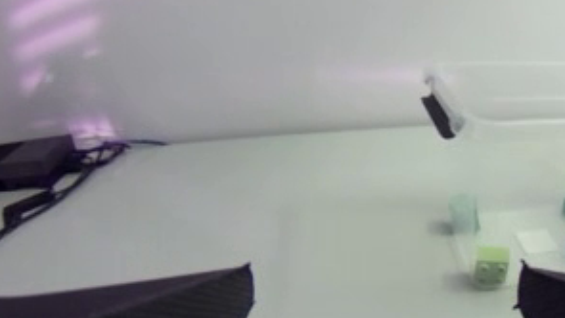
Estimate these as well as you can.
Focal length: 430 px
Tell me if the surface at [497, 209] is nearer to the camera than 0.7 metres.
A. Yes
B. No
A
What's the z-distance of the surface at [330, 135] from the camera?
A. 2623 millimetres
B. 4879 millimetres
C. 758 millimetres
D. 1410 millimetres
C
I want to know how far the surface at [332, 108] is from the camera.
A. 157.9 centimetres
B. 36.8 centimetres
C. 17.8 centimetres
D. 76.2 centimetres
D
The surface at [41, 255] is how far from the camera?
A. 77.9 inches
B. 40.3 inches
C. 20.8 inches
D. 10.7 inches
C
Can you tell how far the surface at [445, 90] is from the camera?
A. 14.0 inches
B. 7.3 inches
A
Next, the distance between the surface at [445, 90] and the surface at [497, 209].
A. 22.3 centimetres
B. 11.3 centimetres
B
